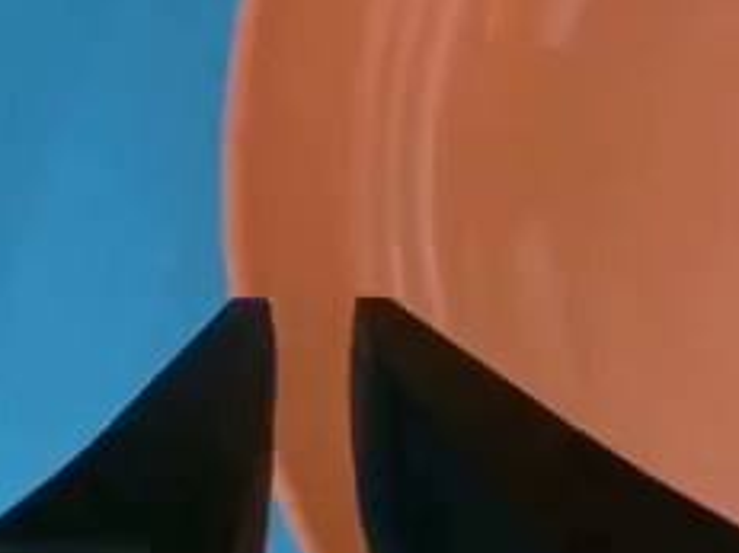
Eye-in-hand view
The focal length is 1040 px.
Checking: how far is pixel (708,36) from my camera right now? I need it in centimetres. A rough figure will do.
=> around 16 centimetres
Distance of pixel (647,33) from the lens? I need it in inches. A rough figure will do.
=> around 6 inches
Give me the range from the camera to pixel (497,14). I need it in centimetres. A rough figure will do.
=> around 16 centimetres
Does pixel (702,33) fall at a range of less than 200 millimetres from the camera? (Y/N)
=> Y
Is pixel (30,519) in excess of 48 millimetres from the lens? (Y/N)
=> Y
